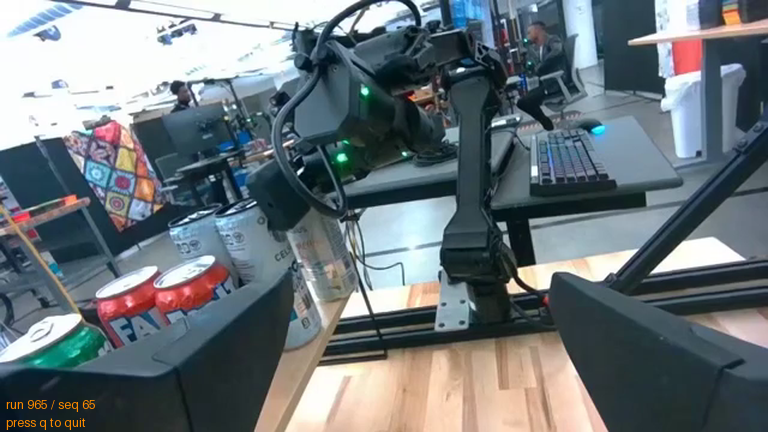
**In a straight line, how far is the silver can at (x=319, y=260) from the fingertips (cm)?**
about 34.7 cm

